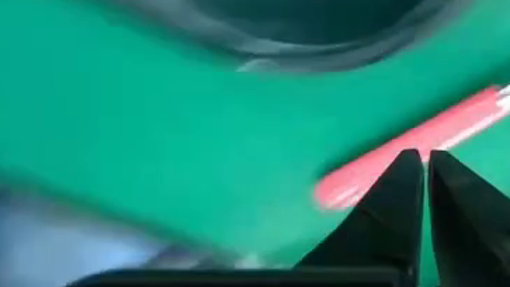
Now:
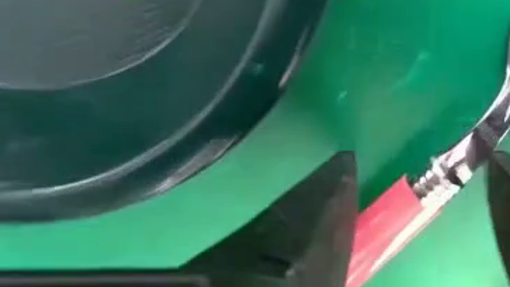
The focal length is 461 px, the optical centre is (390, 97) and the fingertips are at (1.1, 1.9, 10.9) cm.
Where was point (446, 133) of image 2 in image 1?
out of view
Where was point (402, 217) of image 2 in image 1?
[484, 111]
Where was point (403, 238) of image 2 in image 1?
[483, 124]
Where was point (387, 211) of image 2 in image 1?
[475, 106]
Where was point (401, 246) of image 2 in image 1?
[480, 130]
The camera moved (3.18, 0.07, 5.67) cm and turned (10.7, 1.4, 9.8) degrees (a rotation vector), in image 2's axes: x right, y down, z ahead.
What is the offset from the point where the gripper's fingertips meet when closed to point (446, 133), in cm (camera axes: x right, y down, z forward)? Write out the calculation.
In image 1: out of view, so can't triangulate
Depth by eye ≈ 11.4 cm
Right of the camera = (x - centre x) · depth / focal length = (446 - 390) · 11.4 / 461 = 1.4 cm
Down from the camera = (y - centre y) · depth / focal length = (133 - 97) · 11.4 / 461 = 0.9 cm
Offset = (right, down, depth) - fingertips = (1.4, 0.9, 11.4) - (1.1, 1.9, 10.9) = (0.3, -1.0, 0.5) cm
Between the fingers? maybe
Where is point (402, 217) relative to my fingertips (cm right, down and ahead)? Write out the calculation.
In image 1: (484, 111)
Lens distortion: small
Corrected for the turn = (484, 111) rotated by (-10.7, -1.4, -9.8) degrees = (483, 182)
Parallax in x = 483 - 402 = 81 px
Pixels from centre = 483 - 390 = 93 px
Depth = (focal length · move right - pixels from centre · move ahead) / parallax = (461 · 3.18 - 93 · 5.67) / 81 = (1465.98 - 527.31) / 81 = 938.67 / 81 = 11.6 cm
Right of the camera = (x - centre x) · depth / focal length = (402 - 390) · 11.6 / 461 = 0.3 cm
Down from the camera = (y - centre y) · depth / focal length = (217 - 97) · 11.6 / 461 = 3.0 cm
Offset = (right, down, depth) - fingertips = (0.3, 3.0, 11.6) - (1.1, 1.9, 10.9) = (-0.8, 1.1, 0.7) cm
Between the fingers? maybe
